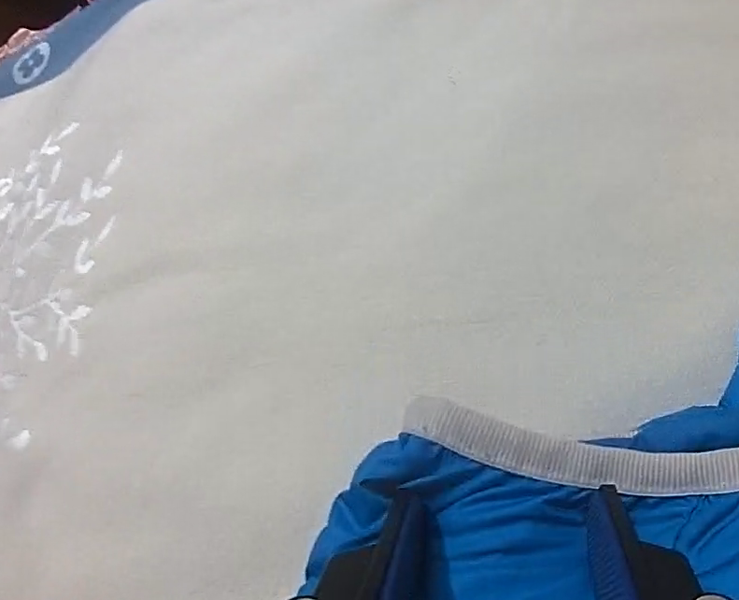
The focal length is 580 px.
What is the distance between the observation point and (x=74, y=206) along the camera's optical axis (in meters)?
0.223

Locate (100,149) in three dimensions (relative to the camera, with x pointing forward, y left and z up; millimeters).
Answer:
(234, 125, 69)

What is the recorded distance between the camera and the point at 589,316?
0.145 m

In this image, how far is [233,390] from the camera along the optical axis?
6.39 inches

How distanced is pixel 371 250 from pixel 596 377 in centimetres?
7.5

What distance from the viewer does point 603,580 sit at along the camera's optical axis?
87 millimetres

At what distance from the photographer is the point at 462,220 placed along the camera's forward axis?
0.168m

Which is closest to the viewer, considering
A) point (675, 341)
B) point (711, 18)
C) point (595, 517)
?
point (595, 517)

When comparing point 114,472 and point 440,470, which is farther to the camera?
point 114,472

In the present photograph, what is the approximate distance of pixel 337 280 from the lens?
6.67 inches

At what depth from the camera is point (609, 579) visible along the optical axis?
85 mm

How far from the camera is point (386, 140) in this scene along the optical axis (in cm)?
19.1

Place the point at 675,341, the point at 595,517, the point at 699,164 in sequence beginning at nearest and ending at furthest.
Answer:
the point at 595,517 → the point at 675,341 → the point at 699,164

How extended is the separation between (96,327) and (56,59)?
0.771 feet

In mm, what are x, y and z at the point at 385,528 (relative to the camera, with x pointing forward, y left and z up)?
(98, -2, -41)

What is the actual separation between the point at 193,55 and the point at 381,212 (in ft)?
0.474

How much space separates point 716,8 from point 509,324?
0.591 ft

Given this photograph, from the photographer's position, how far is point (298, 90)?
21.4 centimetres

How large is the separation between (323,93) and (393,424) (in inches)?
5.12

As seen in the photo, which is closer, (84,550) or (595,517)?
(595,517)

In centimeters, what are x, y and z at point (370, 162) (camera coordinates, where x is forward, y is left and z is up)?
(18.8, 0.1, 4.6)

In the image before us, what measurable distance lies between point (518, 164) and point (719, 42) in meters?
0.111

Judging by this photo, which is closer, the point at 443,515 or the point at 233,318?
the point at 443,515
